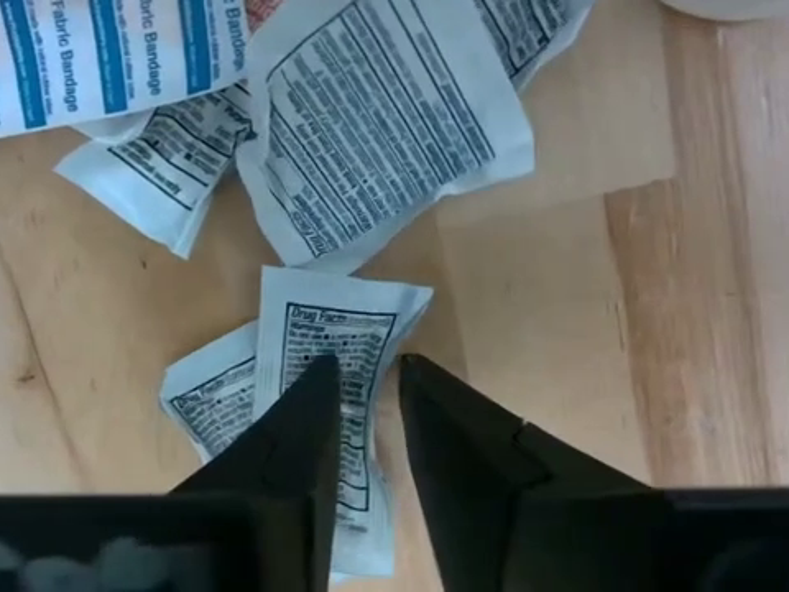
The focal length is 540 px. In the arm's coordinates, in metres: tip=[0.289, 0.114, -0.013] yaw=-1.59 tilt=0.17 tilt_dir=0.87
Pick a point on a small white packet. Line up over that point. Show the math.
Small white packet: at (357, 342)
Where the gripper would land: (385, 384)
Gap right in the image ≈ -0.005 m
Gap up in the image ≈ 0.010 m
Image right, in the arm's axes = (cos(yaw), sin(yaw)) = (cos(-1.59), sin(-1.59)) = (-0.019, -1.000)
Image up, in the arm's axes = (-sin(yaw), cos(yaw)) = (1.000, -0.019)
Move = gap right * image right + gap up * image up = -0.005 * (-0.019, -1.000) + 0.010 * (1.000, -0.019) = (0.010, 0.005) m
New position = tip + move = (0.289, 0.114) + (0.010, 0.005) = (0.299, 0.119) m
Length of the move = sqrt(0.010^2 + 0.005^2) = 0.011 m
Lined up already (within 0.02 m)? 0.011 < 0.02, so yes
